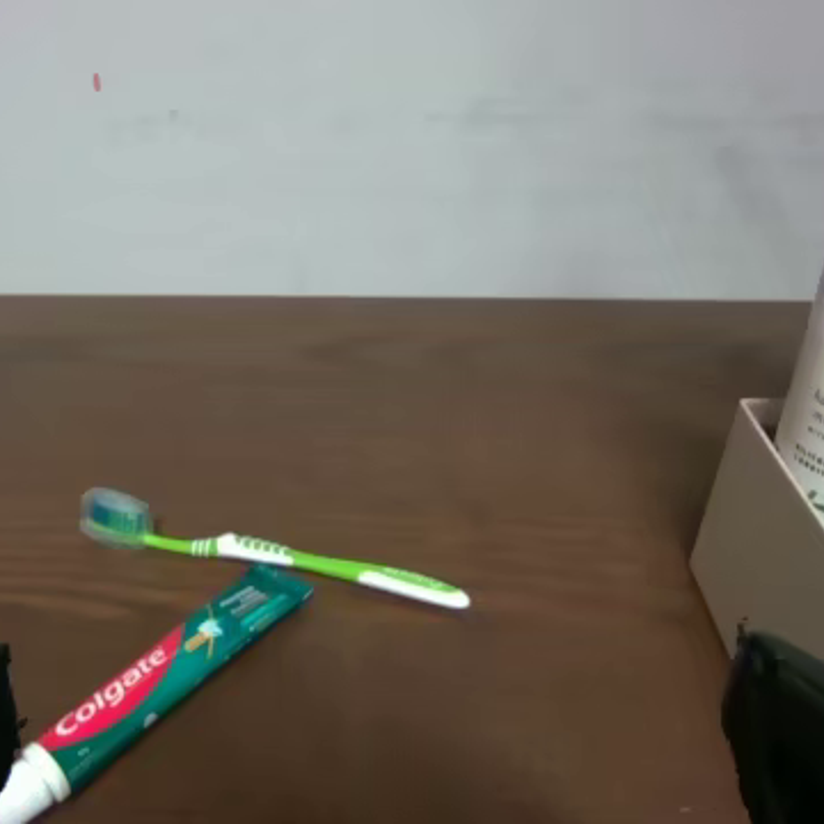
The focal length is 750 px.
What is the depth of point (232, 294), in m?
0.62
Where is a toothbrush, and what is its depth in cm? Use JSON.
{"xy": [113, 513], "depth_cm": 35.8}
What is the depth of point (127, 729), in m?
0.26
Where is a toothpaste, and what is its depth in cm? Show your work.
Location: (83, 742)
Endpoints: (123, 671), (160, 715)
Size in pixels = √((160 − 123)² + (715 − 671)²) = 57 px
Actual size ≈ 2.1 cm
Depth = focal length × actual size / size in pixels = 750 × 2.1 / 57 = 27.6 cm
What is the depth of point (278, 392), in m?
0.49
